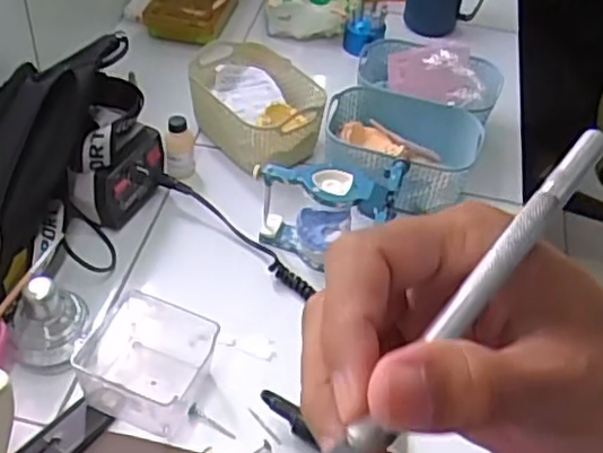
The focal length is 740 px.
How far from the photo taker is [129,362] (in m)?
0.68

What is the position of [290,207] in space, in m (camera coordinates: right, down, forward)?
(-0.011, -0.020, 0.769)

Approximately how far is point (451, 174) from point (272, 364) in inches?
11.19

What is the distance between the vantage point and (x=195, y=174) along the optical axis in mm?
867

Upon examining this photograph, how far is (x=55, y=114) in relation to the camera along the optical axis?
0.69m

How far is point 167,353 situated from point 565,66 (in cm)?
110.2

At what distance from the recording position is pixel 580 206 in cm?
189.9

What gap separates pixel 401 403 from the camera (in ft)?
0.55

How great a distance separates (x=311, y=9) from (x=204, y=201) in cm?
41.3

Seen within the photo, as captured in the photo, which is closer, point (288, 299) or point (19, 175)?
point (19, 175)

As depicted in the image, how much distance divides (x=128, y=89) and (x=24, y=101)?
5.46 inches

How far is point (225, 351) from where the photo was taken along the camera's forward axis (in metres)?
0.68

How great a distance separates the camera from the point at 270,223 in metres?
0.79

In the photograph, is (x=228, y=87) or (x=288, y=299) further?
(x=228, y=87)

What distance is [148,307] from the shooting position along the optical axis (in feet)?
2.25

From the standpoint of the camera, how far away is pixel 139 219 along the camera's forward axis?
0.79 meters

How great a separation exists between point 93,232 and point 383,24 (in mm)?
547

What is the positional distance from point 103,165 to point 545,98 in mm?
1040

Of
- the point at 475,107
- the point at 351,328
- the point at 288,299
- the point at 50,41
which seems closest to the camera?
the point at 351,328

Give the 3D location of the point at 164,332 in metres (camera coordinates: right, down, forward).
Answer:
(-0.129, 0.100, 0.689)

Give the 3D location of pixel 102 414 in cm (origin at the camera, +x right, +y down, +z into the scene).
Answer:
(-17.1, 16.1, 62.6)

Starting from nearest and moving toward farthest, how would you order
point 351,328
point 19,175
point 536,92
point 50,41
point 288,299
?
point 351,328 → point 19,175 → point 288,299 → point 50,41 → point 536,92

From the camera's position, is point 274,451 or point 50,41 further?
point 50,41
